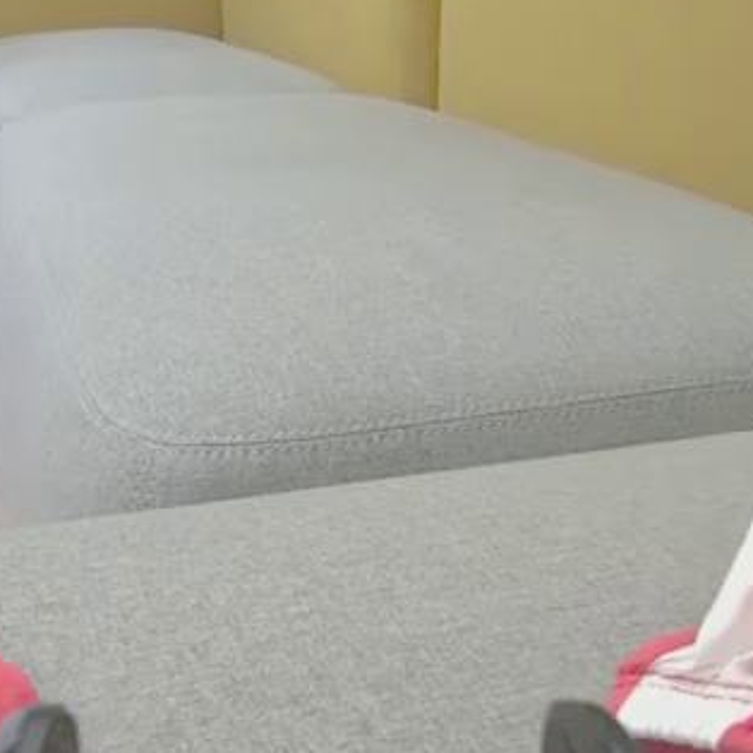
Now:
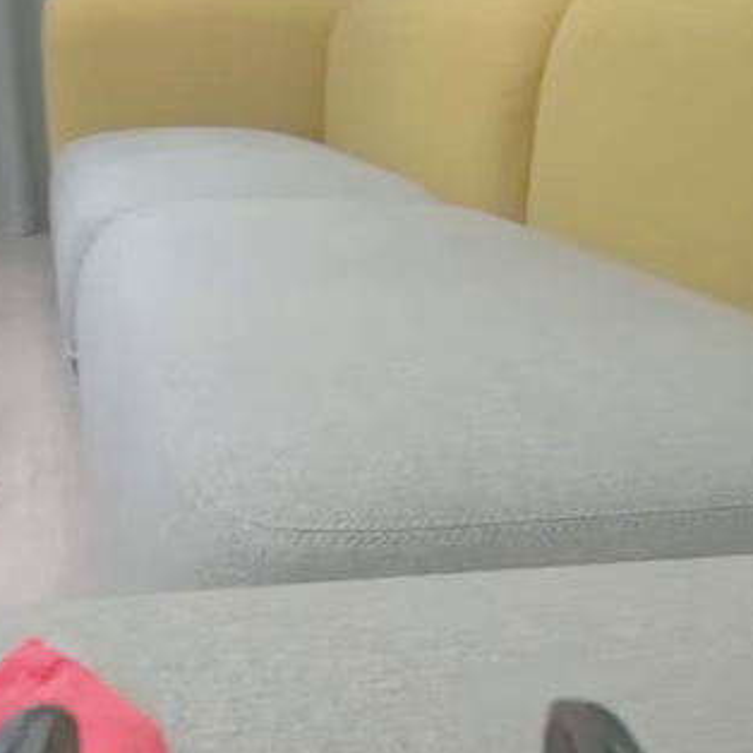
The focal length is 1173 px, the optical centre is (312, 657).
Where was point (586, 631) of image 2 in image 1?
[518, 534]
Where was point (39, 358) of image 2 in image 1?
out of view
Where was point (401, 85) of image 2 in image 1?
out of view
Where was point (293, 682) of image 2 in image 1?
[192, 614]
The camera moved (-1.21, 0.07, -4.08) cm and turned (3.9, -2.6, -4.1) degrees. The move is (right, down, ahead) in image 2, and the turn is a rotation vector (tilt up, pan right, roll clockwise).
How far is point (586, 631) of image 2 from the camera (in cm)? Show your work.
Match in image 1: (518, 534)
Lens distortion: small
Corrected for the turn = (518, 534) rotated by (-3.9, 2.6, 4.1) degrees = (578, 630)
Parallax in x = 578 − 586 = -8 px, too small to triangulate
Depth by eye ≈ 39.1 cm
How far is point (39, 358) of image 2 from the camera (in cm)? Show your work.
Match in image 1: out of view, so can't triangulate
Depth by eye ≈ 216.7 cm
